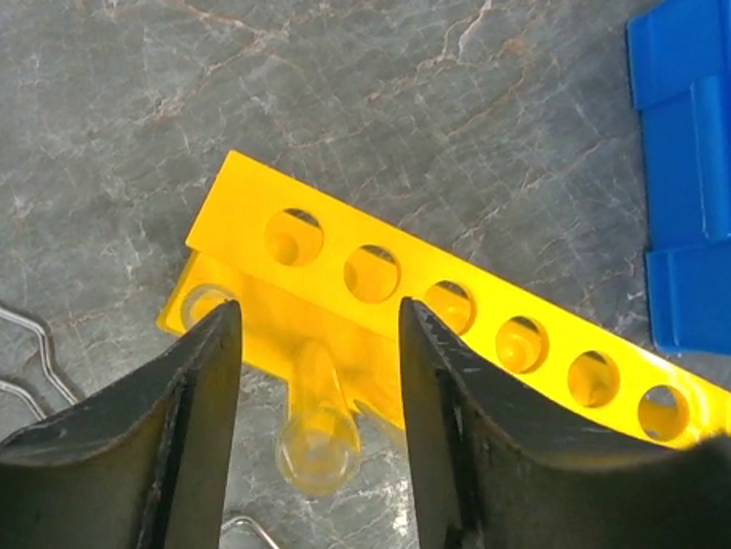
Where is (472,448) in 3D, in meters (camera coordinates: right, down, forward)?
(0.013, 0.021, 0.078)

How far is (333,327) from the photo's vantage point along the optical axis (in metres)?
0.29

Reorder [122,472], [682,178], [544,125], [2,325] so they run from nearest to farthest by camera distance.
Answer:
[122,472]
[2,325]
[682,178]
[544,125]

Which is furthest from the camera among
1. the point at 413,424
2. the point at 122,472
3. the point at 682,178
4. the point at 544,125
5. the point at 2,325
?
the point at 544,125

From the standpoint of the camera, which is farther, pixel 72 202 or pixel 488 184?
pixel 488 184

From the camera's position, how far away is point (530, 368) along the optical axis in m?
0.25

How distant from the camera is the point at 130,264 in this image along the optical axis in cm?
30.1

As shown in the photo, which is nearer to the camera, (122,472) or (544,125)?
(122,472)

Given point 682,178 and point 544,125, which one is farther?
point 544,125

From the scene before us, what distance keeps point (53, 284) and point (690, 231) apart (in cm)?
31.3

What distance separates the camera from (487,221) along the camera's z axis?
0.34 metres

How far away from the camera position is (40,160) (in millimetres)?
293

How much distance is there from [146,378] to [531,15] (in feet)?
1.07

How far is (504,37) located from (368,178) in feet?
0.37

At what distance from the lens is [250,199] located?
0.739 ft

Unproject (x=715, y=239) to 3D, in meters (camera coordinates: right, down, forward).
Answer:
(0.159, -0.016, 0.293)

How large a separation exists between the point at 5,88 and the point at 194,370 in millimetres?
265

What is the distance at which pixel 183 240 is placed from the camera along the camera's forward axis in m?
0.31

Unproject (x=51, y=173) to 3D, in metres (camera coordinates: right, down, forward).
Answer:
(-0.153, -0.049, 0.294)

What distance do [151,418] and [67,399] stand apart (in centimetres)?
24.0

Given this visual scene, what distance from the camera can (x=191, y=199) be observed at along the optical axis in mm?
308

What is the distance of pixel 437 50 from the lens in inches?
13.26

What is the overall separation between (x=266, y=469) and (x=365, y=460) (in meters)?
0.05
